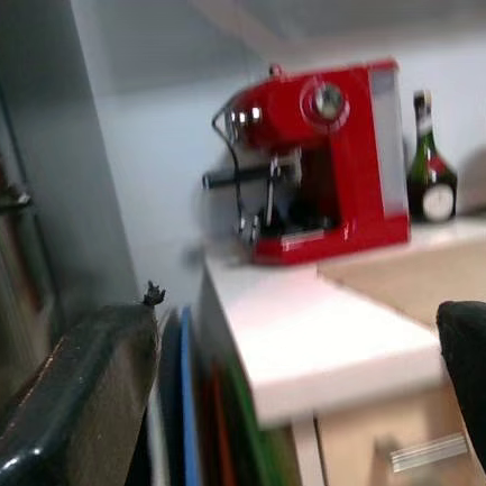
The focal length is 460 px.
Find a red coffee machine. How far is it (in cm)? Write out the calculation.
Pixel: (330, 124)
Edges: (303, 73), (318, 259)
Size in pixels = √((318 − 303)² + (259 − 73)²) = 187 px
Actual size ≈ 26.0 cm
Depth = focal length × actual size / size in pixels = 460 × 26.0 / 187 = 64.0 cm
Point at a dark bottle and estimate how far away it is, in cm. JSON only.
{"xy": [430, 180], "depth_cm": 80.3}
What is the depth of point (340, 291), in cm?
50.3
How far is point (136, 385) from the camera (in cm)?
8.6
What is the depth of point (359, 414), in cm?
34.5
